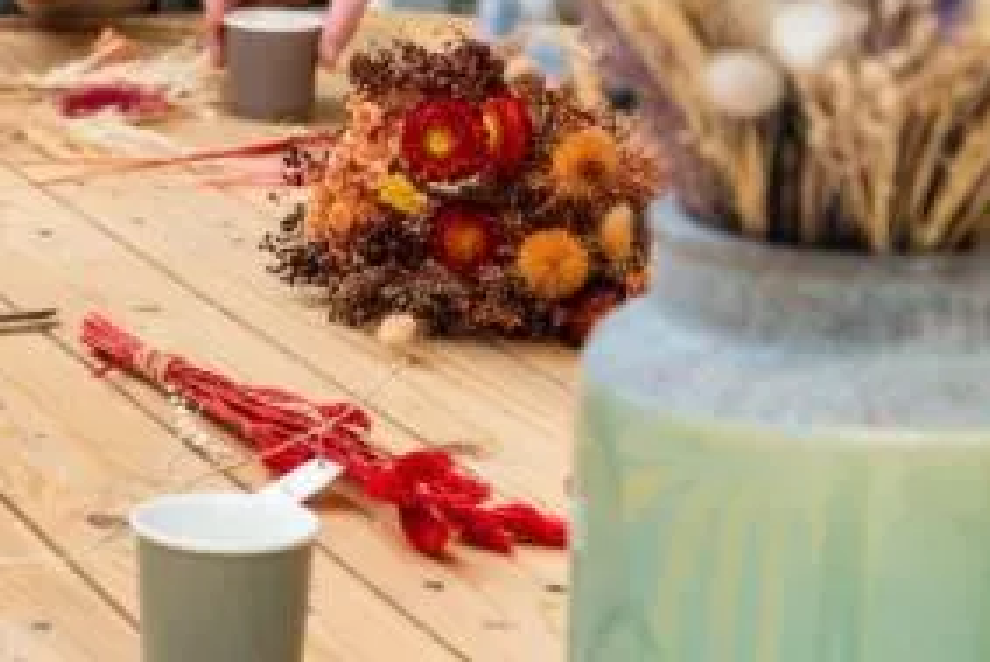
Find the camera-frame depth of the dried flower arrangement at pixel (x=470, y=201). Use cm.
It's 218.1 cm away.
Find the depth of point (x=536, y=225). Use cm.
It's 216.7 cm away.
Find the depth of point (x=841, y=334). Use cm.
It's 153.1 cm away.
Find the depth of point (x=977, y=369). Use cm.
It's 152.9 cm away.
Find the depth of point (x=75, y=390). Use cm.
It's 210.0 cm away.
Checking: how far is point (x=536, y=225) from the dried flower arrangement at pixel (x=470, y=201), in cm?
About 3.3 cm.
